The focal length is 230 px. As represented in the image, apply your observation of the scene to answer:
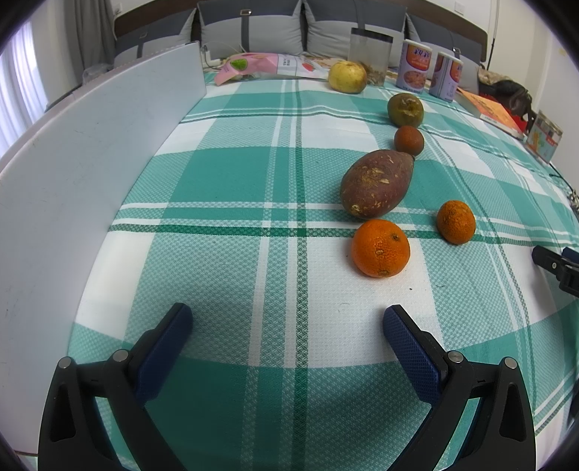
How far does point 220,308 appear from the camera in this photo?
0.111m

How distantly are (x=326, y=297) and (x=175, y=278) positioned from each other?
0.086m

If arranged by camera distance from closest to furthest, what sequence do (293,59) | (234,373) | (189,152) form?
1. (234,373)
2. (189,152)
3. (293,59)

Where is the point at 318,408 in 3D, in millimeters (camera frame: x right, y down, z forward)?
(13, 77, 81)

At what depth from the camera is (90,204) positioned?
0.119m

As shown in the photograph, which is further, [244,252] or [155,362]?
[244,252]

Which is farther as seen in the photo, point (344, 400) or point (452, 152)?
point (452, 152)

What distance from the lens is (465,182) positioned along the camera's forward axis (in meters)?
0.181

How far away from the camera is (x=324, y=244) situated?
5.33 inches

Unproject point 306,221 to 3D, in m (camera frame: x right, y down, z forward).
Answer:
(0.011, -0.009, 0.146)

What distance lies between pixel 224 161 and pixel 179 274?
0.110 meters

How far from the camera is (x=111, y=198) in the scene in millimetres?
144

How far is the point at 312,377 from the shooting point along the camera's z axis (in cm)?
9.1

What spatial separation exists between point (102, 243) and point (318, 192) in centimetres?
17.1

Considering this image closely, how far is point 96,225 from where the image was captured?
0.127 meters

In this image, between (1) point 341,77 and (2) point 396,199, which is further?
(1) point 341,77

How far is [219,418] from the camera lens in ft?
0.252

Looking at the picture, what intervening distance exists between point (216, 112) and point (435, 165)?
0.265 metres

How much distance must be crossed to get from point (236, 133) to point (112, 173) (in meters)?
0.130

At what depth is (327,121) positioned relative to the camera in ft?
0.773

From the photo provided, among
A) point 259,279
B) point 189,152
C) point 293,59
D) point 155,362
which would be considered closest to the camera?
point 155,362

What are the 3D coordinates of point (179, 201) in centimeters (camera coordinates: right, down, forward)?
(-8.2, -2.6, 15.7)

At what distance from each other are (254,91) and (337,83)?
13.3cm
